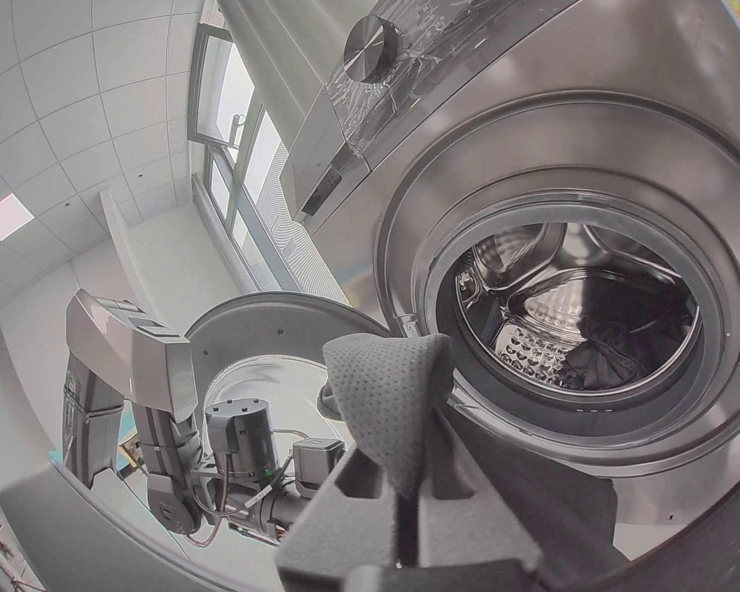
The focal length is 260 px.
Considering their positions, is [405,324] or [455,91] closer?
[455,91]

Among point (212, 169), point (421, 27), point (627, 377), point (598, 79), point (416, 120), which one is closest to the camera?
point (598, 79)

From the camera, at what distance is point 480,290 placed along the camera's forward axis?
1.900ft

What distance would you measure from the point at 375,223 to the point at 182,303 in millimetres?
3674

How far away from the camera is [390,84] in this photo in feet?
0.540

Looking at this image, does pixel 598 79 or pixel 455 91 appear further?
pixel 455 91

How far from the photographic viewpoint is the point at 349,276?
0.387 m

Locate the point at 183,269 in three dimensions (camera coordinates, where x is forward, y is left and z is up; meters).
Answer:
(3.049, 2.498, 0.284)

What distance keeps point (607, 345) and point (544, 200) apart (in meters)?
0.332

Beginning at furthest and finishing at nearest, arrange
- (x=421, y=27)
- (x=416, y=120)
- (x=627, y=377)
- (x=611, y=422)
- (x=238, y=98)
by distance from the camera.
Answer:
(x=238, y=98)
(x=627, y=377)
(x=611, y=422)
(x=416, y=120)
(x=421, y=27)

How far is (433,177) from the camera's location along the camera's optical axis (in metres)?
0.210

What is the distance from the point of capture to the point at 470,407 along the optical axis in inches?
14.75

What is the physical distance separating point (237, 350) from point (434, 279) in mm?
295

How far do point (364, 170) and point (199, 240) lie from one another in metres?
3.834

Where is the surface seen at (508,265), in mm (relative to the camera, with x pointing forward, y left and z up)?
(503, -298, 62)

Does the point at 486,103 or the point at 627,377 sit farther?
the point at 627,377

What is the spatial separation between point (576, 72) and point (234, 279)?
387.4 centimetres

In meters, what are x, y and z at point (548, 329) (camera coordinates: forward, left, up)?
(0.501, -0.400, -0.085)

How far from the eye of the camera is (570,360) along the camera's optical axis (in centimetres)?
40.6

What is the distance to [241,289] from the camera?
11.154 feet

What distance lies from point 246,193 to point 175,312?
182.1 centimetres

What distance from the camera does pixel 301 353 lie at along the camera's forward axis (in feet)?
1.147

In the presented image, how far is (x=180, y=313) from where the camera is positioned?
9.774ft
